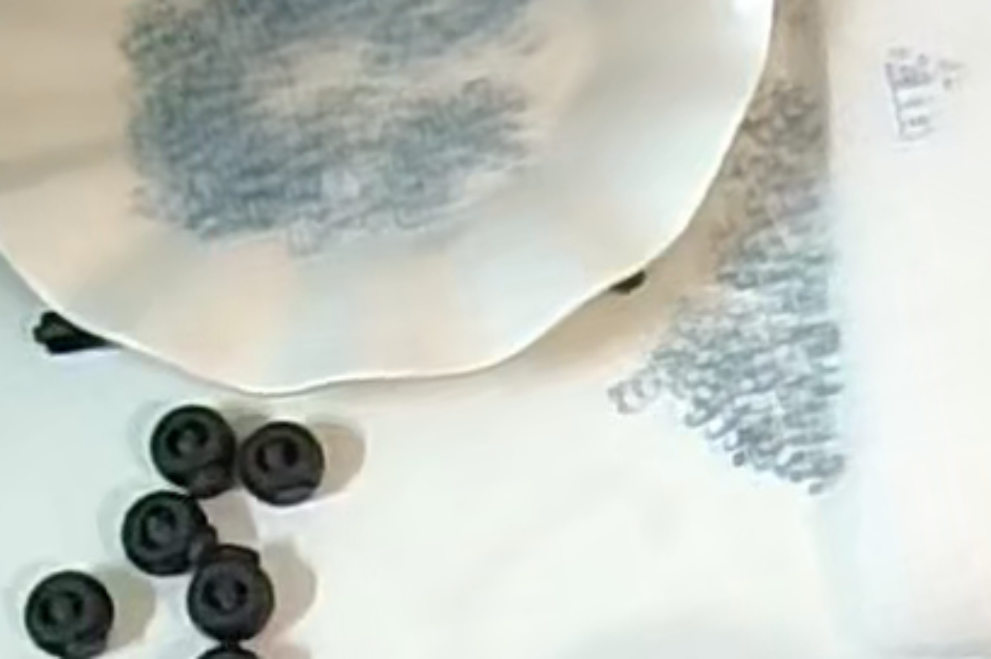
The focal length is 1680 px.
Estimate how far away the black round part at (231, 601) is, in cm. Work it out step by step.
Endpoints: (232, 545), (232, 645)
True size ≈ 2.1 cm
Size in the image = 645 - 545 = 100 px
Distance from the camera = focal length · true size / size in the image = 1680 · 2.1 / 100 = 35.3 cm
